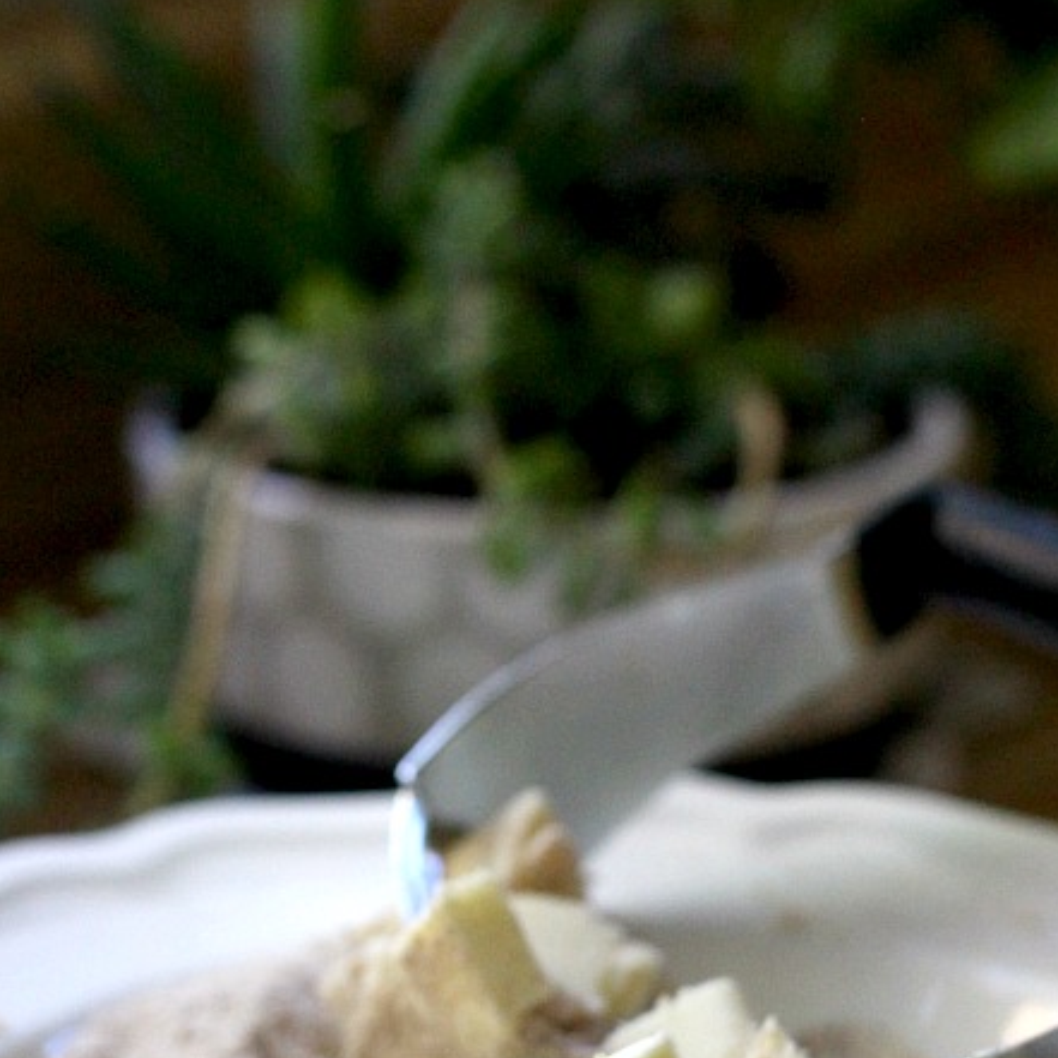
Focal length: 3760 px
### Work out how far the white ceramic pot is from the camera's viewpoint. In cm, please.
87.2

### How far does the green leaf at [339, 109] lie from the point of view of this shot (cm)?
92.7

### What distance separates point [540, 684] from the green leaf at [339, 109] (cm)?
25.8

### What's the camera's distance to the plant pot rim (cm)?
87.6

